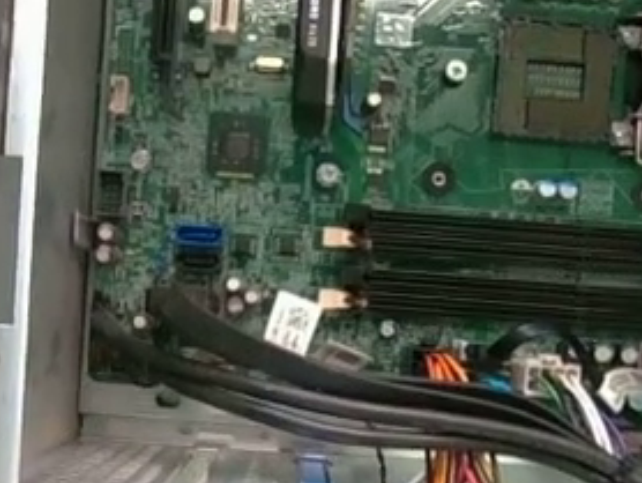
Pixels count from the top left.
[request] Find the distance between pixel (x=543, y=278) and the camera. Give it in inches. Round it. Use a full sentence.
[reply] Along the camera's viewing axis, pixel (x=543, y=278) is 13 in out.
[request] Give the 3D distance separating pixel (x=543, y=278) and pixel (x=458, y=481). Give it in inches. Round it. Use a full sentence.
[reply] A straight line from pixel (x=543, y=278) to pixel (x=458, y=481) would be 4 in long.
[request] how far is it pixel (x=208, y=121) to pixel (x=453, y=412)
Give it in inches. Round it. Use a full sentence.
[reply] In the real scene, pixel (x=208, y=121) and pixel (x=453, y=412) are separated by 5 in, point to point.
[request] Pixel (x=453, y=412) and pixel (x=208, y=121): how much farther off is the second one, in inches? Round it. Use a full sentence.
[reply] The camera's distance to pixel (x=208, y=121) is greater than its distance to pixel (x=453, y=412) by 3 in.
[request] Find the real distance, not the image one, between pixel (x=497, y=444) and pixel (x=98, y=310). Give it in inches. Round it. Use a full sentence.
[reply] The distance of pixel (x=497, y=444) from pixel (x=98, y=310) is about 5 in.
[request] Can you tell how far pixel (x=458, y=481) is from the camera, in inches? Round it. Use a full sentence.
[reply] Measured from the camera, pixel (x=458, y=481) is 10 in away.
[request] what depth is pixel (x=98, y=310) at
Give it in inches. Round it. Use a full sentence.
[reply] Looking through the camera, pixel (x=98, y=310) is about 12 in away.
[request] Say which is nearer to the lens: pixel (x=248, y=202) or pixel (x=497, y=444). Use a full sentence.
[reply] Measured from the camera, the closer of pixel (x=248, y=202) and pixel (x=497, y=444) is pixel (x=497, y=444).
